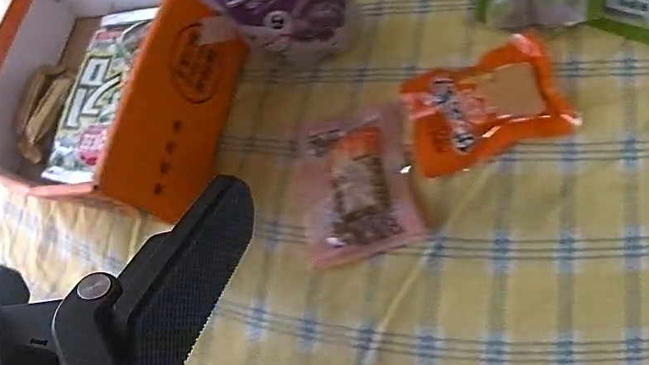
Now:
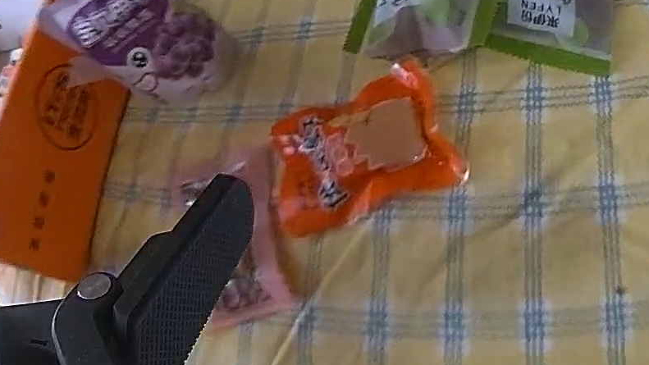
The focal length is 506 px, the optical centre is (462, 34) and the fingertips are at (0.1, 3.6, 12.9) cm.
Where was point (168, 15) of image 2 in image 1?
out of view
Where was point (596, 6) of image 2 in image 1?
out of view
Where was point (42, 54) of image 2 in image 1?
[181, 11]
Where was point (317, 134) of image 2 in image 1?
[449, 91]
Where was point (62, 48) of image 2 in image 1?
[202, 7]
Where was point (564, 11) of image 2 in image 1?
out of view
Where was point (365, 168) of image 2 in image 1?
[495, 117]
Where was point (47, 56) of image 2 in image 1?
[185, 13]
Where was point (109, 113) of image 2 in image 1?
[230, 73]
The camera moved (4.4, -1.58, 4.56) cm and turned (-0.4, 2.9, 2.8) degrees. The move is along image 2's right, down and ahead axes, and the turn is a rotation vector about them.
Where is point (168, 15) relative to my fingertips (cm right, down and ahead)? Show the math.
Same point in image 1: out of view, so can't triangulate
Estimated depth ≈ 20.7 cm
Right of the camera ≈ -13.7 cm
Down from the camera ≈ -0.9 cm
From the fingertips = (right, down, depth) - fingertips = (-13.7, -0.9, 20.7) - (0.1, 3.6, 12.9) = (-13.8, -4.5, 7.8) cm
Would closing now pinch that exact spot? no
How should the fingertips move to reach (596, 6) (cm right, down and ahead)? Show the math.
Same point in image 1: out of view, so can't triangulate
Estimated depth ≈ 22.1 cm
Right of the camera = (x - centre x) · depth / focal length = (596 - 462) · 22.1 / 506 = 5.9 cm
Down from the camera = (y - centre y) · depth / focal length = (6 - 34) · 22.1 / 506 = -1.2 cm
From the fingertips = (right, down, depth) - fingertips = (5.9, -1.2, 22.1) - (0.1, 3.6, 12.9) = (5.8, -4.8, 9.2) cm
Would closing now pinch that exact spot? no
